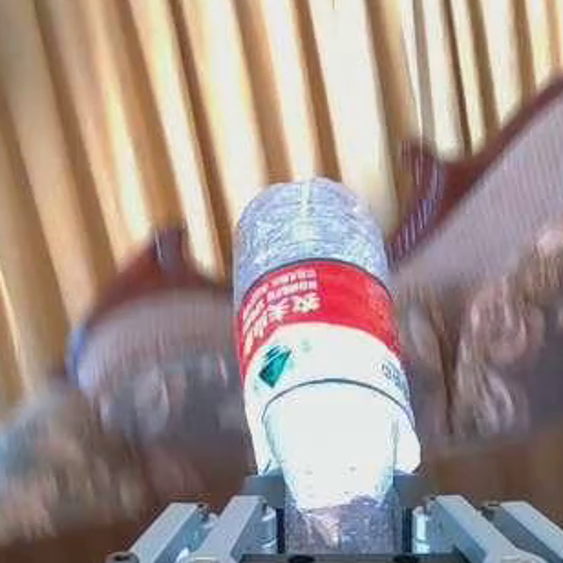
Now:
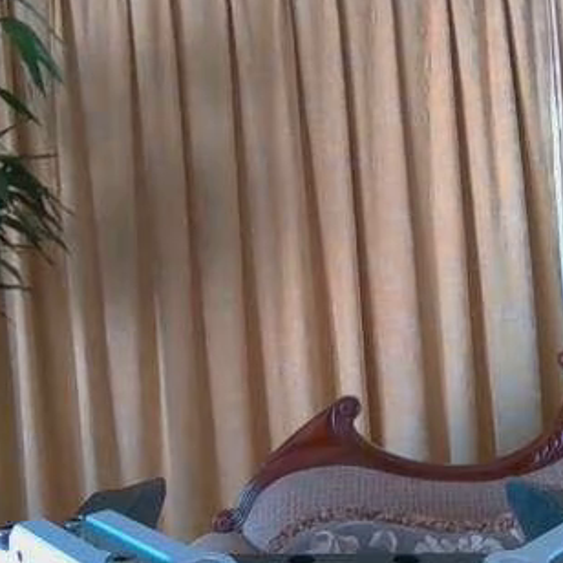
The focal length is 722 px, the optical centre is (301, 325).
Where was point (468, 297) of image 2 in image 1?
[311, 99]
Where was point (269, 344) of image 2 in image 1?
[100, 177]
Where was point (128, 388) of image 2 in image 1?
out of view
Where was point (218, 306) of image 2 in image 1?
[35, 140]
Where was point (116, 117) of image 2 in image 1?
out of view
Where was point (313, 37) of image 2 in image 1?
out of view
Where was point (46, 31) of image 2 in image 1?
out of view
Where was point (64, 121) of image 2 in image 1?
out of view
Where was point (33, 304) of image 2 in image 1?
out of view
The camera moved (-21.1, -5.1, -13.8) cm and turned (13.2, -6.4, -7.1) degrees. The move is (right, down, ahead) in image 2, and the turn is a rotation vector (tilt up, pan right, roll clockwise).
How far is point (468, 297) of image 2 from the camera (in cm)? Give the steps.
In image 1: (311, 99)
Lens distortion: small
With the camera's turn undone = (311, 99) rotated by (-13.2, 6.4, 7.1) degrees = (407, 278)
Parallax in x = 407 - 468 = -61 px
Pixels from centre = 407 - 301 = 106 px
Depth = (focal length * move right - pixels from centre * move ahead) / parallax = (722 * (-21.1) - 106 * (-13.8)) / (-61) = (-15234.2 - (-1462.8)) / (-61) = -13771.4 / (-61) = 225.8 cm
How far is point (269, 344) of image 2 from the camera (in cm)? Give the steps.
In image 1: (100, 177)
Lens distortion: small
With the camera's turn undone = (100, 177) rotated by (-13.2, 6.4, 7.1) degrees = (197, 329)
Parallax in x = 197 - 269 = -72 px
Pixels from centre = 197 - 301 = -104 px
Depth = (focal length * move right - pixels from centre * move ahead) / parallax = (722 * (-21.1) - (-104) * (-13.8)) / (-72) = (-15234.2 - 1435.2) / (-72) = -16669.4 / (-72) = 231.5 cm
